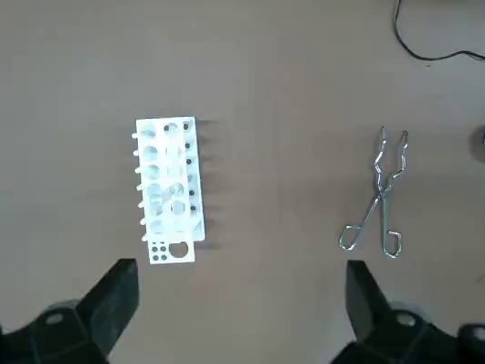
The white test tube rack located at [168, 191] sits 0.397 m from the gripper's fingertips.
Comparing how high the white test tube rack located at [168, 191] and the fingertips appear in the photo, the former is higher.
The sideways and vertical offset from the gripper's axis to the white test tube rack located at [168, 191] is 0.140 m to the left and 0.059 m down.
